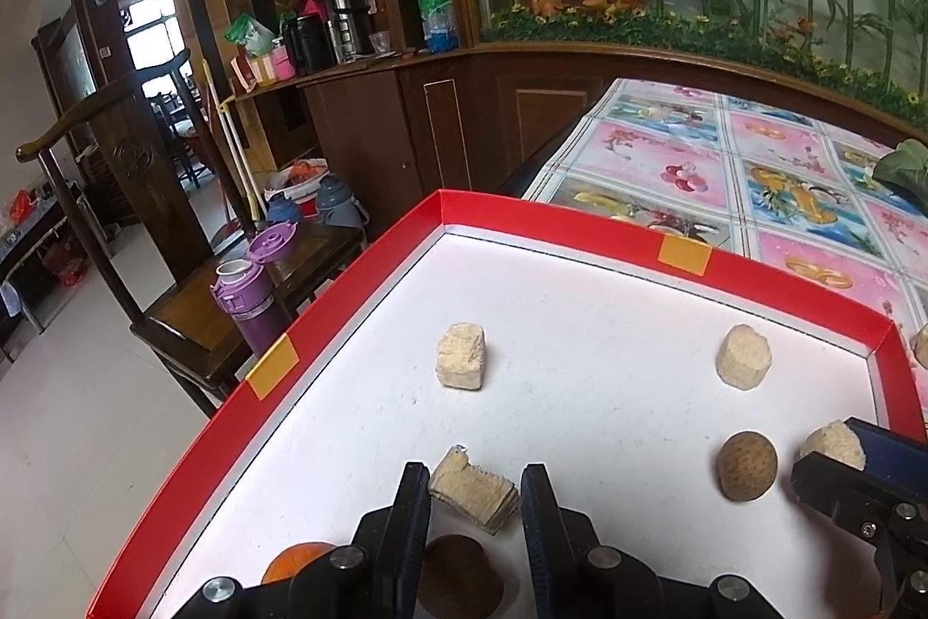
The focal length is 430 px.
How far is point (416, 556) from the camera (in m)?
0.091
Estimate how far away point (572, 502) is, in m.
0.134
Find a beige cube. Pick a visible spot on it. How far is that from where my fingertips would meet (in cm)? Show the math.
Where the fingertips would meet: pixel (474, 476), depth ≈ 13.1 cm
Beige cube: pixel (462, 352), depth ≈ 15.6 cm
Ahead = object depth - fingertip depth = 15.6 - 13.1 = 2.5 cm
Right of the fingertips ≈ -0.4 cm
Down from the fingertips ≈ -3.9 cm
Straight-line distance = √(ahead² + right² + down²) = √(2.5² + (-0.4)² + (-3.9)²) = 4.6 cm
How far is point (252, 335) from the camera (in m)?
0.449
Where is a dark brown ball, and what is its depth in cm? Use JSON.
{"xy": [462, 589], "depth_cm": 10.6}
